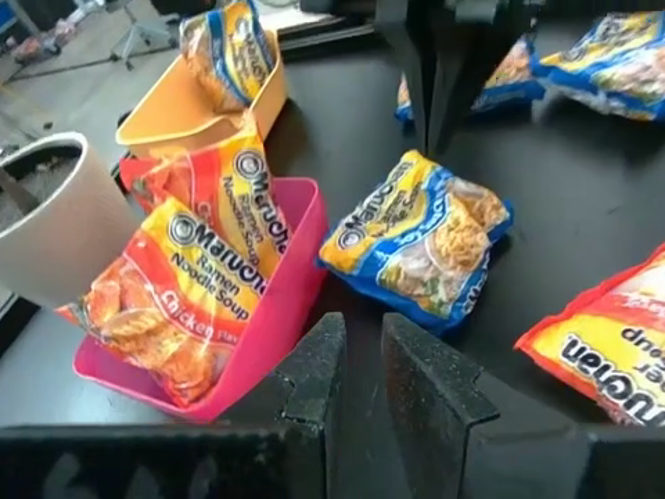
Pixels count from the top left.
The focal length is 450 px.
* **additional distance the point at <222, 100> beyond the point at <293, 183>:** 22.2 centimetres.
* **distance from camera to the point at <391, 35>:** 24.0 centimetres.
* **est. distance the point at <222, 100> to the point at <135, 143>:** 15.5 centimetres.
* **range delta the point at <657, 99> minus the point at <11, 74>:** -436.1 centimetres.
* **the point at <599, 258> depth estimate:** 29.4 centimetres.
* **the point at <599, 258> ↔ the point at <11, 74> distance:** 598.1 centimetres.
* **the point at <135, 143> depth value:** 44.9 centimetres.
